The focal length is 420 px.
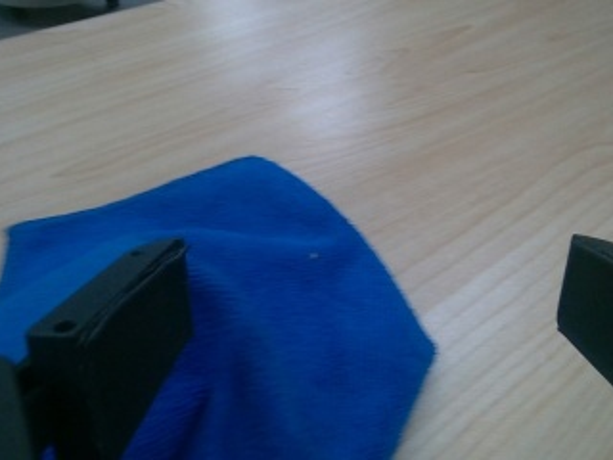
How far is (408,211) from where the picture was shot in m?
0.21

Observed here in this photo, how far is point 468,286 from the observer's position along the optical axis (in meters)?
0.18

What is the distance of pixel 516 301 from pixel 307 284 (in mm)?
92

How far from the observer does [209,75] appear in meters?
0.30

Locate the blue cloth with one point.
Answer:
(249, 307)

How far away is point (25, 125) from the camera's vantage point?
10.46 inches

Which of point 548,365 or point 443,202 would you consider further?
point 443,202

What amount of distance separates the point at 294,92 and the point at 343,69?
0.05 meters

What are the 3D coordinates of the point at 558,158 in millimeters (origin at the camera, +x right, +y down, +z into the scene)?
(148, -42, 235)

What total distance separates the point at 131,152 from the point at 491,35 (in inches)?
11.36

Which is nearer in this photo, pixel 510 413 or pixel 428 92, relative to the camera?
pixel 510 413

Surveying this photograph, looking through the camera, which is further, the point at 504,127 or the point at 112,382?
the point at 504,127

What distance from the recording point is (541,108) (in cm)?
26.6

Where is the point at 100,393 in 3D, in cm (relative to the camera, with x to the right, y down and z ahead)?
(-3.1, 2.5, 6.4)

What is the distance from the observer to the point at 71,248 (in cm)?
19.7

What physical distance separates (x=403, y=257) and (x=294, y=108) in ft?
0.43

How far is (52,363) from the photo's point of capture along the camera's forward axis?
0.06m

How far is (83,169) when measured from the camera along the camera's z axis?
0.784 feet
